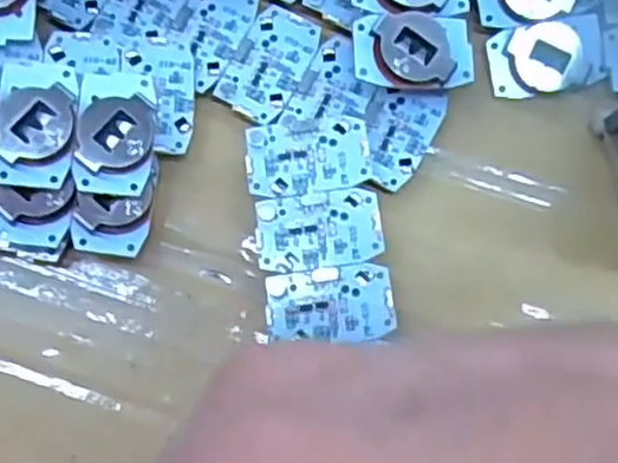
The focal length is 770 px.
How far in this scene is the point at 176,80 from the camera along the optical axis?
0.627ft

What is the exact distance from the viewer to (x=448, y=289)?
185mm

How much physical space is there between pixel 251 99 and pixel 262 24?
0.021 meters

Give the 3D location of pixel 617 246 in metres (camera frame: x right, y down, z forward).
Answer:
(0.076, 0.004, 0.189)

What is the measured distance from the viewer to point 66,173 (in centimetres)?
17.9

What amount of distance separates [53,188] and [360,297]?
7.6 centimetres

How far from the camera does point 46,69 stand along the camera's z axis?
0.601 feet

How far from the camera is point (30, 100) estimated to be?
177 mm

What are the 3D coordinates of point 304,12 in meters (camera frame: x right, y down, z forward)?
(-0.001, -0.057, 0.198)

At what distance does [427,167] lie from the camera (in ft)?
0.631

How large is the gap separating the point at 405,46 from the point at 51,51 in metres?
0.086

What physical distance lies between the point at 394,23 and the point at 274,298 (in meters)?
0.071

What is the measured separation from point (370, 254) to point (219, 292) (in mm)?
38

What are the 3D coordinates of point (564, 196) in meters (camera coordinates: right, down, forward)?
(0.064, -0.009, 0.193)

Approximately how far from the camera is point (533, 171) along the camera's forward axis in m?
0.195

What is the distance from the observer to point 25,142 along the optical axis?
17.6 centimetres

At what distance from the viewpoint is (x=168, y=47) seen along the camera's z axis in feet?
0.630

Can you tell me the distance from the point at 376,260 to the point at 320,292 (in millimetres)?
15
